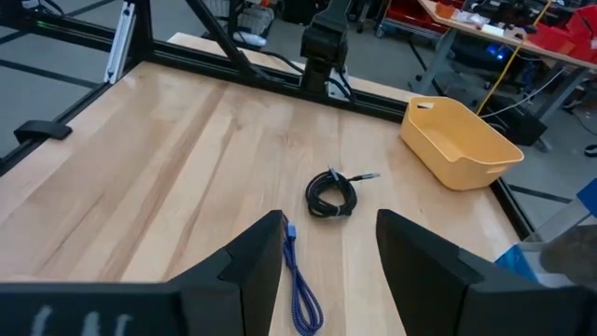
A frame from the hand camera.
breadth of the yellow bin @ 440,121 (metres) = 0.199
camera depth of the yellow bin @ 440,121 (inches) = 24.7
